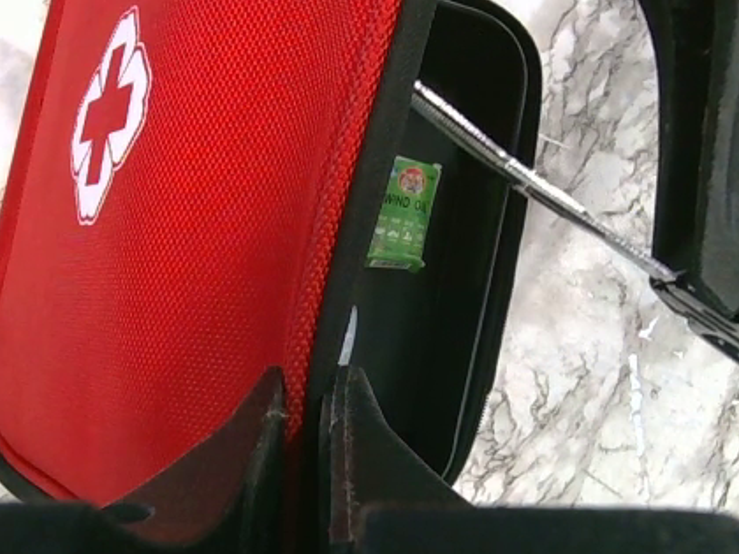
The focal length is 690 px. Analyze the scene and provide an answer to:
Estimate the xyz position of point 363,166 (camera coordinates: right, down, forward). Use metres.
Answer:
(-0.001, -0.021, 0.135)

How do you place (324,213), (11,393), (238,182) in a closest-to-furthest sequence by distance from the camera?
(324,213) → (238,182) → (11,393)

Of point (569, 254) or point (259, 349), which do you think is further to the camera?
point (569, 254)

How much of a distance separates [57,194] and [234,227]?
0.12 meters

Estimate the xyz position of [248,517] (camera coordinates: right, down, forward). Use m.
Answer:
(-0.013, 0.025, 0.070)

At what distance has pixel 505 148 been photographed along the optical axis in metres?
0.35

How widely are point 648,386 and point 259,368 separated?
351mm

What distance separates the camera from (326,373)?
0.431ft

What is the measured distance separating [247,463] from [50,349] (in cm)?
16.2

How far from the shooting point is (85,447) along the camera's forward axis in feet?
0.66

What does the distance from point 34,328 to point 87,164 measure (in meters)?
0.07

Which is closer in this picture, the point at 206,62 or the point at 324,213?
the point at 324,213

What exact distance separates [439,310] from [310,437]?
27.4 cm

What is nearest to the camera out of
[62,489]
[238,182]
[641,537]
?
[641,537]

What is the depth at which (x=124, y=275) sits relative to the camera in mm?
184

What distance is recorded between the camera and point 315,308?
0.434 ft

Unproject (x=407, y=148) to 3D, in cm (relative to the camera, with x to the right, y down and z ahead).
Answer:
(2.1, -7.2, 39.3)

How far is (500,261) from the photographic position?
33.3cm

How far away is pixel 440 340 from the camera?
1.185 feet

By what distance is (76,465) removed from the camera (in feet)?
0.67

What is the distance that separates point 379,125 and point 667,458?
37.8 cm

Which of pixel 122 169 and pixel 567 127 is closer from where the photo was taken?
pixel 122 169

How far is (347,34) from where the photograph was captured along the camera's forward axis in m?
0.14
